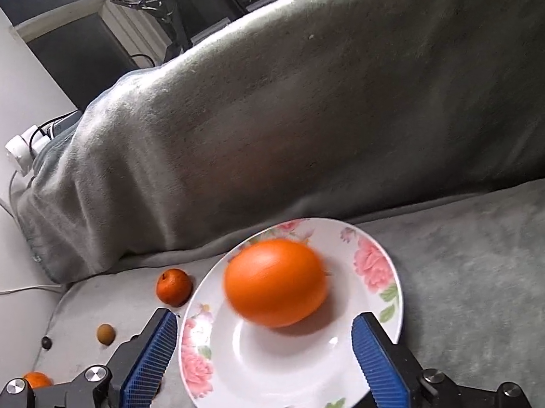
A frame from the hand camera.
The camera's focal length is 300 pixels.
**What's the minimum gripper opening that fits around the large orange at x=274, y=282 in mm? Just the number.**
70

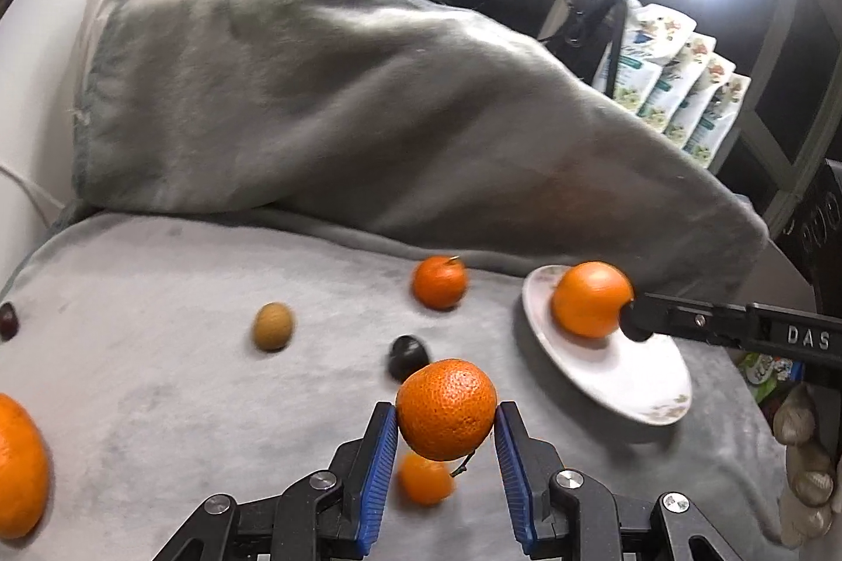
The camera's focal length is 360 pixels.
**What's the minimum gripper opening that fits around the big orange at x=445, y=404 in mm? Just the number.**
35

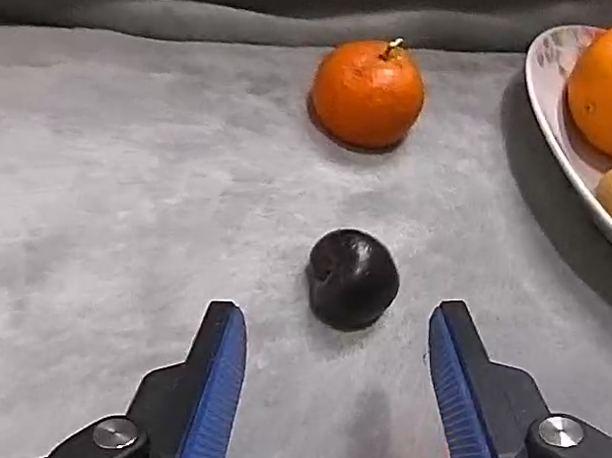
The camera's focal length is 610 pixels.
**What's the minimum gripper opening that fits around the dark fruit at x=352, y=279 in mm? Just the number.**
26

